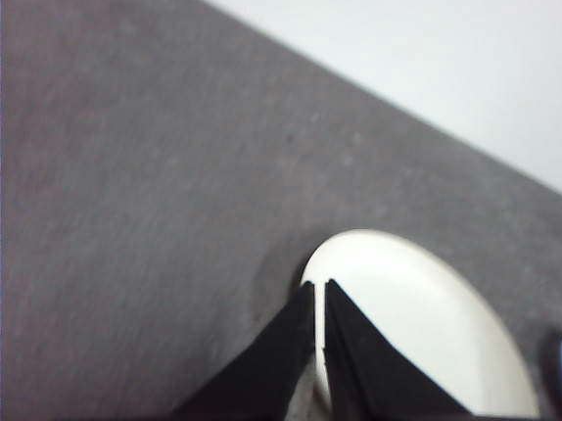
Straight-line distance, gripper fingertips to the white plate @ 427,310?
A) 0.48m
B) 0.29m

B

